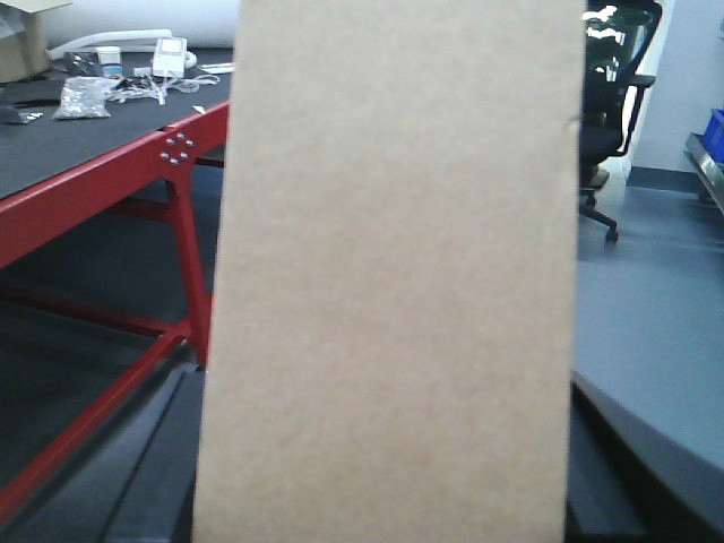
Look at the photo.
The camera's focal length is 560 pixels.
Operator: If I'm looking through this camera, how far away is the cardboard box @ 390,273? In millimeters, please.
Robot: The depth is 78mm.
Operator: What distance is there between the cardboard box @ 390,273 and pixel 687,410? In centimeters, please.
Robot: My estimate is 166.0cm.
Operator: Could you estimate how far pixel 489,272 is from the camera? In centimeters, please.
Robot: 7.8cm, roughly.
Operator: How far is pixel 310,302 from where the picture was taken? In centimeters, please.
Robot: It's about 7.8cm away.
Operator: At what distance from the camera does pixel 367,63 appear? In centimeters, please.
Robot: Pixel 367,63 sits about 7.6cm away.
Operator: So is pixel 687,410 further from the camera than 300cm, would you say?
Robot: nope
